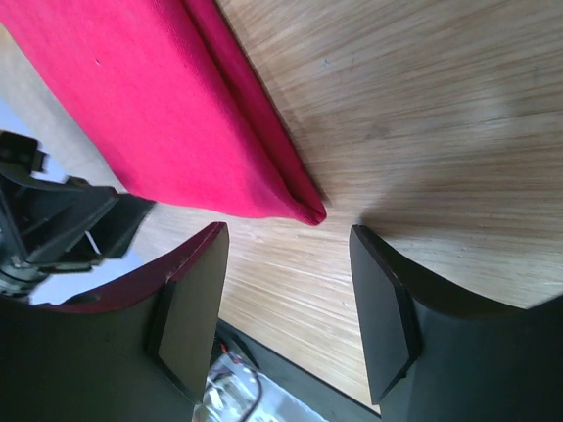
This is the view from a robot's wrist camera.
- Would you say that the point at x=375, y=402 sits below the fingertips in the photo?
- Yes.
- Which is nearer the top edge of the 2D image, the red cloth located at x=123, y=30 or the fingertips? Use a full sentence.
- The red cloth located at x=123, y=30 is nearer the top of the 2D image than the fingertips.
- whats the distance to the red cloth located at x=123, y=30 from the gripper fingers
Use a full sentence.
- From the fingertips, the distance to the red cloth comes to 10.2 centimeters.
